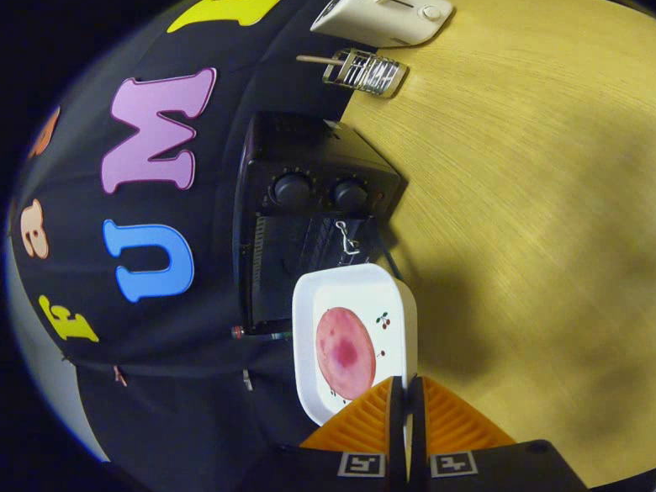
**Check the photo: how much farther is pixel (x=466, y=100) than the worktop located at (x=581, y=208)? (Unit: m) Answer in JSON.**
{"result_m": 0.091}

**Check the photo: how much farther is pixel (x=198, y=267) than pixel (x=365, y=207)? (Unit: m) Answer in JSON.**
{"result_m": 0.476}

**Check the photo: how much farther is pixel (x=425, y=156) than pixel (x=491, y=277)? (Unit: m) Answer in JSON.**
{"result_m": 0.077}

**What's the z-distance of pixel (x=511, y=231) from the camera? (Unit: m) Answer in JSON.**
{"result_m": 0.188}

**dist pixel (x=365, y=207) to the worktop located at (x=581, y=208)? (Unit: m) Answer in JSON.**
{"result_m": 0.225}

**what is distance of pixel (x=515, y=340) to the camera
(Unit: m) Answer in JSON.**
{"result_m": 0.181}

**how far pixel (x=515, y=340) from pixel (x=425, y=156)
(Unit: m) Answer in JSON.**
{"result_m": 0.242}

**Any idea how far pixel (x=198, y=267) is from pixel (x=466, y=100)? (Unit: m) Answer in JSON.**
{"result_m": 0.817}

